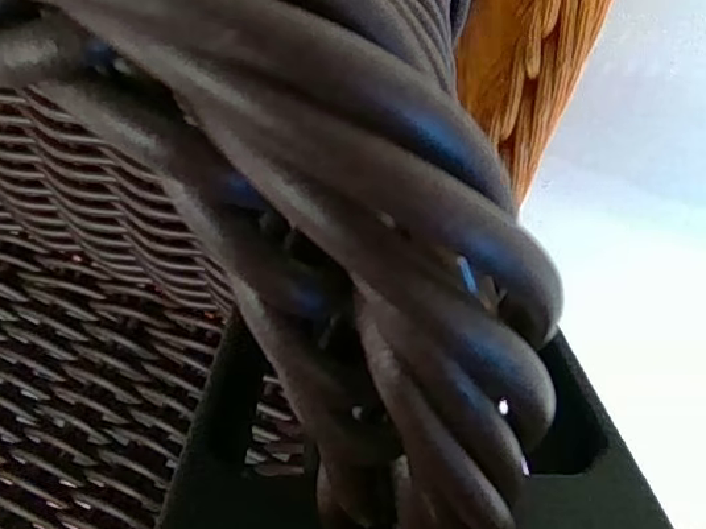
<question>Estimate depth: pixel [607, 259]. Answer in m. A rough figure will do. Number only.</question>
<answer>0.36</answer>
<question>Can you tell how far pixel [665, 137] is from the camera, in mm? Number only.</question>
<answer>326</answer>
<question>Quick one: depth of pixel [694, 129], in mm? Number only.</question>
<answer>321</answer>
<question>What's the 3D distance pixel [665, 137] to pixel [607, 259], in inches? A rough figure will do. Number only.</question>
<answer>2</answer>
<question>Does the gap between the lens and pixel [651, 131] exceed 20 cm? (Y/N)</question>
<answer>Y.</answer>
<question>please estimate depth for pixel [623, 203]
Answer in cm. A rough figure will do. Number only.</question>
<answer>34</answer>
